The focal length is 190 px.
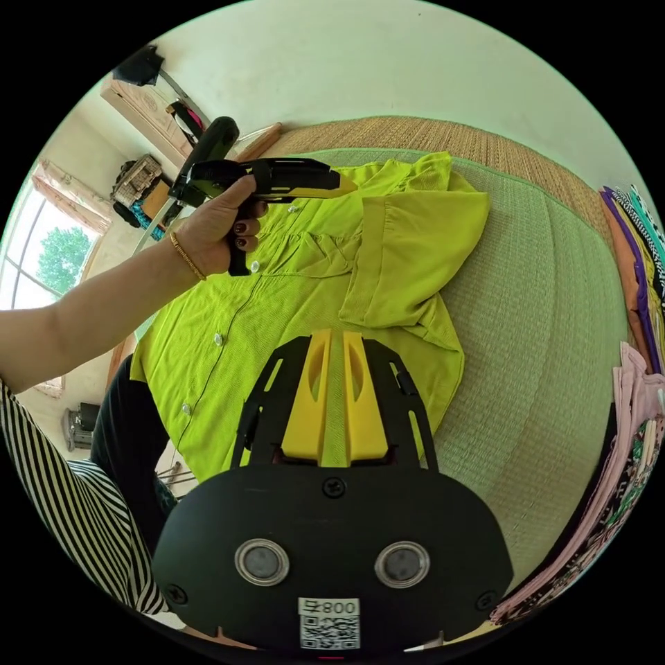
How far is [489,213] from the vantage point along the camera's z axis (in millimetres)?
194

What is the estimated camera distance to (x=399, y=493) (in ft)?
0.138

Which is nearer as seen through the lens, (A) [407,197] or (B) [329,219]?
(A) [407,197]

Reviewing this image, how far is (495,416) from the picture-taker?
0.457ft

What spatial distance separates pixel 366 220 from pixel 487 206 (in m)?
0.170

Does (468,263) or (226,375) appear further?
(226,375)

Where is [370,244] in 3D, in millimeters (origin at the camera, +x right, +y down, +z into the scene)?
(48, -117, 227)

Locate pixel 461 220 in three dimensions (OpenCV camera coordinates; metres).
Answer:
(0.163, -0.147, 0.188)

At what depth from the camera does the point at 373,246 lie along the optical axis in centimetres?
22.5

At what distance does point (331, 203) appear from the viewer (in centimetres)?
28.7

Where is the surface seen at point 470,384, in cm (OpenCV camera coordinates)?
(13.5, 4.6, 15.9)

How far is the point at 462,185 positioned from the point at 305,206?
270mm

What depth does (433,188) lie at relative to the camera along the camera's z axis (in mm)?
219

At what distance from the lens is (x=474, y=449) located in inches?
5.42

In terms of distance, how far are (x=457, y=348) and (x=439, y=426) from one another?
7.6 centimetres

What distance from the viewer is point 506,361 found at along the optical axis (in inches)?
5.87

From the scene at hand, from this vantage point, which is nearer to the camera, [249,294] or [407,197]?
[407,197]

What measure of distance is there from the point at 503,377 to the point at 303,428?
0.651 feet

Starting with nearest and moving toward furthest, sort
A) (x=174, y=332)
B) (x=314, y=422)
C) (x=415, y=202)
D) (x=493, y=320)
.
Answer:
(x=314, y=422) < (x=493, y=320) < (x=415, y=202) < (x=174, y=332)

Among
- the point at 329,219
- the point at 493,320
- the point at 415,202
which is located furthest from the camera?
the point at 329,219

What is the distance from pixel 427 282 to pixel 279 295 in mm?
191

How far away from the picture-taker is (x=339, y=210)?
0.901 feet

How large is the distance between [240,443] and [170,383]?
384mm
